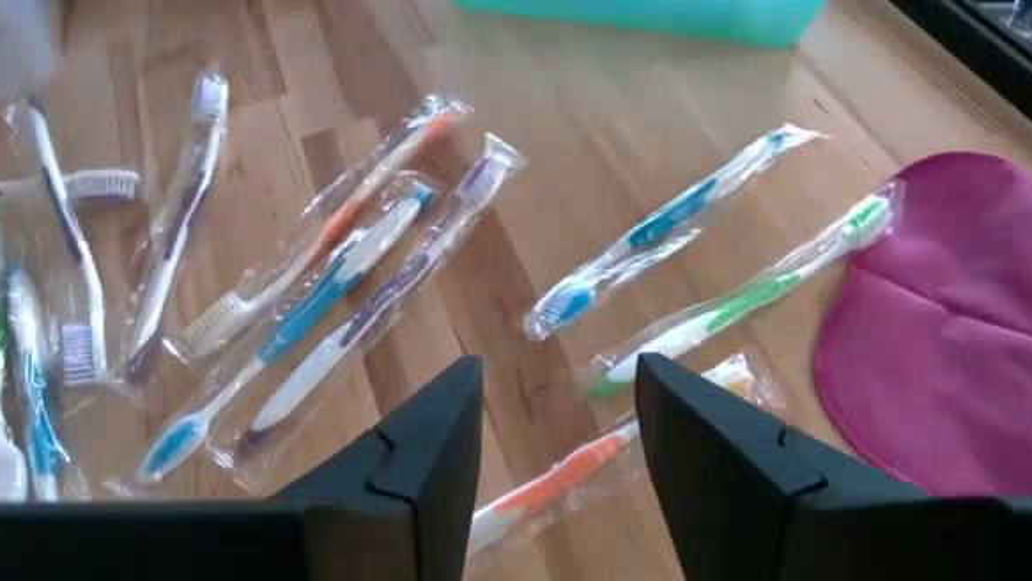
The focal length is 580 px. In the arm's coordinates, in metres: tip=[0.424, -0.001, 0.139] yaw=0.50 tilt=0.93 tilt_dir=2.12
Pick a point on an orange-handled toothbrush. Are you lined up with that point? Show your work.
Orange-handled toothbrush: at (554, 477)
Going straight down, the gripper lands at: (565, 514)
Gap right in the picture ≈ -0.004 m
Gap up in the picture ≈ 0.014 m
Picture right, in the arm's axes = (cos(yaw), sin(yaw)) = (cos(0.50), sin(0.50)) = (0.878, 0.479)
Picture up, in the arm's axes = (-sin(yaw), cos(yaw)) = (-0.479, 0.878)
Move = gap right × picture right + gap up × picture up = -0.004 × (0.878, 0.479) + 0.014 × (-0.479, 0.878) = (-0.010, 0.010) m
Target = tip + move = (0.424, -0.001) + (-0.010, 0.010) = (0.414, 0.009) m
Distance to move = √((-0.010)² + 0.010²) = 0.014 m
Lined up (within 0.02 m)? 0.014 < 0.02, so yes
